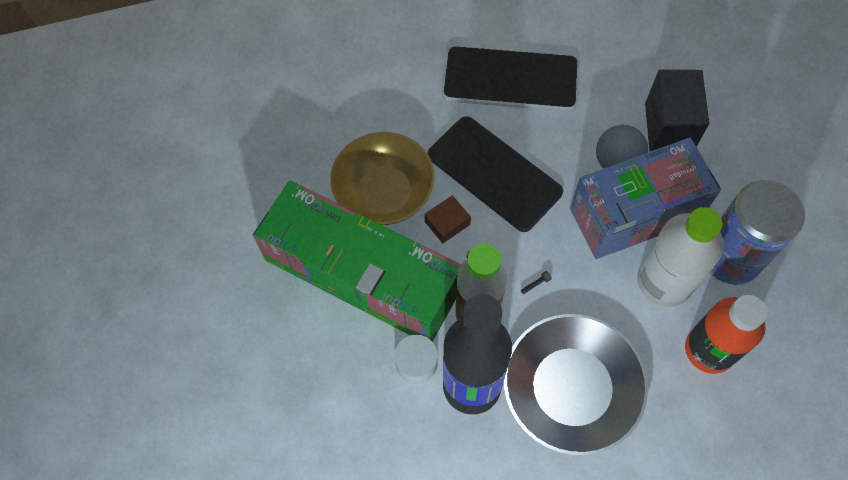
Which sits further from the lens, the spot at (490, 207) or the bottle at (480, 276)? spot at (490, 207)
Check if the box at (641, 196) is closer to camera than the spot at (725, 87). Yes.
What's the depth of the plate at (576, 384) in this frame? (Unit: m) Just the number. 0.854
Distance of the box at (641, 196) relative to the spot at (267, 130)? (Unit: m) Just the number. 0.434
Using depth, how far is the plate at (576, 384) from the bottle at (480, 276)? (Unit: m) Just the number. 0.185
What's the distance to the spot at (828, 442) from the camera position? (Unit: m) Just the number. 0.830
